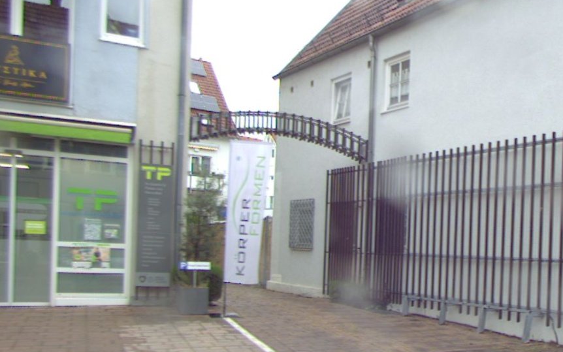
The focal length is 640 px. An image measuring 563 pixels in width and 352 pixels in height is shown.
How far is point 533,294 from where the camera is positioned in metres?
9.16

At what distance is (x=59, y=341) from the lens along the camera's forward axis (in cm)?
854

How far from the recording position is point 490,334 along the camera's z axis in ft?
30.6

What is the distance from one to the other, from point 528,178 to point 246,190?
4.70 metres

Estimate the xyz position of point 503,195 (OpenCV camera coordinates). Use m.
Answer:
(3.57, 0.26, 10.05)

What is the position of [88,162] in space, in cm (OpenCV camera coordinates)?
(-333, -17, 1262)

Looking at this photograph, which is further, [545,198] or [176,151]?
[176,151]

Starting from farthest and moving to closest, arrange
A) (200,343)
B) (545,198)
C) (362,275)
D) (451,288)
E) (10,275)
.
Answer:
(362,275) → (10,275) → (451,288) → (545,198) → (200,343)

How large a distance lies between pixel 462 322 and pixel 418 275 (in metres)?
1.60

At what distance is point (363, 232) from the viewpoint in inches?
546

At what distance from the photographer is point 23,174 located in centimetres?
1958

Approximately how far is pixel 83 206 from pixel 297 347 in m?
5.81

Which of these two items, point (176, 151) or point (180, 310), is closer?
point (180, 310)

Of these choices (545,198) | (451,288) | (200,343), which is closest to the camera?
(200,343)

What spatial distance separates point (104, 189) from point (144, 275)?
165 cm

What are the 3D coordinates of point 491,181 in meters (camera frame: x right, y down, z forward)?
(3.42, 0.04, 10.20)

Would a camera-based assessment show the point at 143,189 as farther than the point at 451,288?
Yes

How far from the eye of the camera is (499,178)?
1004 cm

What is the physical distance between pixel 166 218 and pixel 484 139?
236 inches

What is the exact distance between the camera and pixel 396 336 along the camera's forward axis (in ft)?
29.9

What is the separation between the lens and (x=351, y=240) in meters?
14.3

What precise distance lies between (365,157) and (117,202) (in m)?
4.88

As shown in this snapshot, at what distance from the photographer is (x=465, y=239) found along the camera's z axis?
34.7 feet
